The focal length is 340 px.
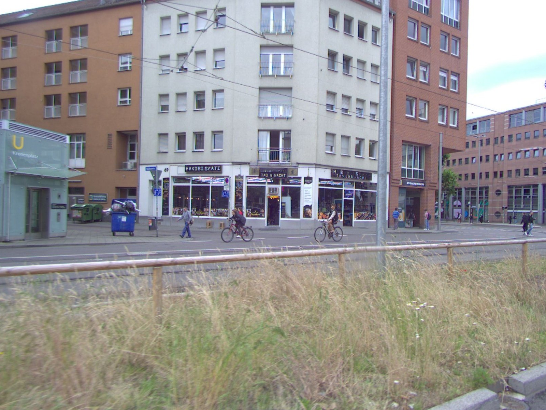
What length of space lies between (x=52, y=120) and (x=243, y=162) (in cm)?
1851

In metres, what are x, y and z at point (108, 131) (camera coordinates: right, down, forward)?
(-13.66, -5.84, 28.20)

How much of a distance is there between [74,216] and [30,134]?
46.3ft

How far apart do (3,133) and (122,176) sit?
1480cm

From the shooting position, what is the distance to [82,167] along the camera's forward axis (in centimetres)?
2885

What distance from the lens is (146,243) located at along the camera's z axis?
12653mm

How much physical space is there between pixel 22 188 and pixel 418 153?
34.3 meters

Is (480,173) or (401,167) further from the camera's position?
(480,173)

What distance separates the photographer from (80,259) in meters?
8.74

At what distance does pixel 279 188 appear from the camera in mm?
24421

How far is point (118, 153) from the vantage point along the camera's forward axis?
1122 inches

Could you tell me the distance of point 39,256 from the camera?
8918mm

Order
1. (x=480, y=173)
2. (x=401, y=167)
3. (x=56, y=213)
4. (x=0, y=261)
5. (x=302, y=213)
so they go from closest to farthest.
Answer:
(x=0, y=261)
(x=56, y=213)
(x=302, y=213)
(x=401, y=167)
(x=480, y=173)

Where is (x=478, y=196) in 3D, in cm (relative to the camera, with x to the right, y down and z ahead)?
(4143, -155, 6672)

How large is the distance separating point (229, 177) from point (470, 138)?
62692 mm

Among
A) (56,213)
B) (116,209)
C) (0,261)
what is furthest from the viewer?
(116,209)

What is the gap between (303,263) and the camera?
5814mm

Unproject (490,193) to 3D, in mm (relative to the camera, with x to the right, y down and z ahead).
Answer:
(42385, -2173, 64566)

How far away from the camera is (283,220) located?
79.7ft

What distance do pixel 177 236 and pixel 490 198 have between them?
6733 centimetres

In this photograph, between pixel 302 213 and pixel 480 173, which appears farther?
pixel 480 173

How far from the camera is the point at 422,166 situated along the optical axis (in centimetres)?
3070
